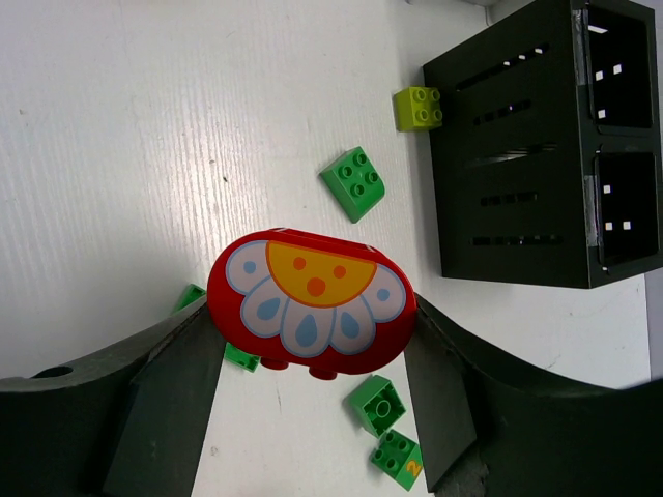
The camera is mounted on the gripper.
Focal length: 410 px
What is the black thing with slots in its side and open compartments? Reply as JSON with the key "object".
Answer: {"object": "black box-like holder with slotted sides and open compartments"}
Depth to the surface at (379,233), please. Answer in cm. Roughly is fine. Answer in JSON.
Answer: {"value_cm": 33}
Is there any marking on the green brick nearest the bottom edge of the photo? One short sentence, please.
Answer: Yes, it has an orange number 2 on it.
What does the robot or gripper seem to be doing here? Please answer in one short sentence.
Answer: It seems to be picking up or moving a toy building brick.
